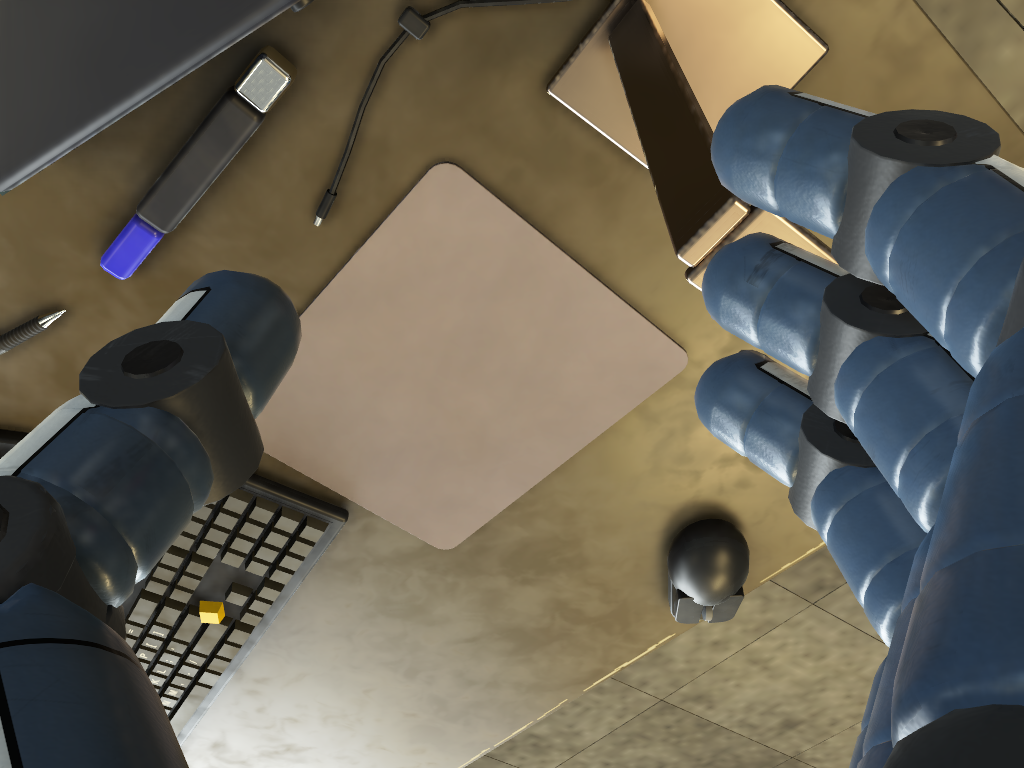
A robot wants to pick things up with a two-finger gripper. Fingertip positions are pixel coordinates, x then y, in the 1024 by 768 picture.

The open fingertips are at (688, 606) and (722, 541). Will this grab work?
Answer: No

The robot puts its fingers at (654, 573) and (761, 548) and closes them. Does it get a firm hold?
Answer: Yes

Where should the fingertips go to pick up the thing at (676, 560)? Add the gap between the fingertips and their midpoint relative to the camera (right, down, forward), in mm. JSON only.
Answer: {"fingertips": [[652, 579], [757, 571]], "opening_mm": 80, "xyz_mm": [150, 149, 648]}

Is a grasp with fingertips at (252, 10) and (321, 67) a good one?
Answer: No

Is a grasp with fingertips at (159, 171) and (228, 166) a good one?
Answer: No

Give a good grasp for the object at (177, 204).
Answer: [[156, 140], [229, 196]]

